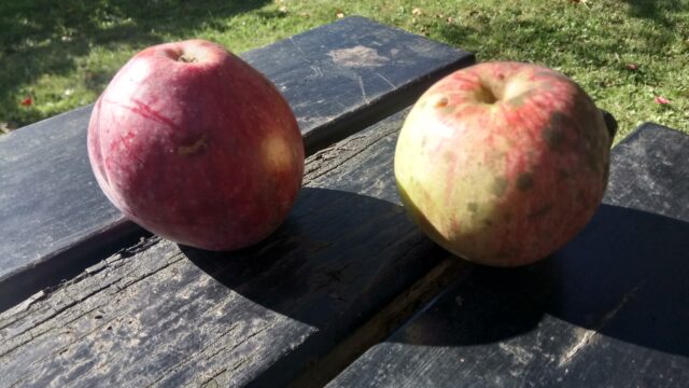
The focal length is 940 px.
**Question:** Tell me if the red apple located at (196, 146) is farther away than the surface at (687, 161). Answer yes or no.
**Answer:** no

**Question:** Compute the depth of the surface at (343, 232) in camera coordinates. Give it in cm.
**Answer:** Roughly 39.3 centimetres.

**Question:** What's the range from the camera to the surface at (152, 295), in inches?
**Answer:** Its depth is about 14.5 inches.

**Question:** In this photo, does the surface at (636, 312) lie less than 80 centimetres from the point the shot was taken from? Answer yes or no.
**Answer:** yes

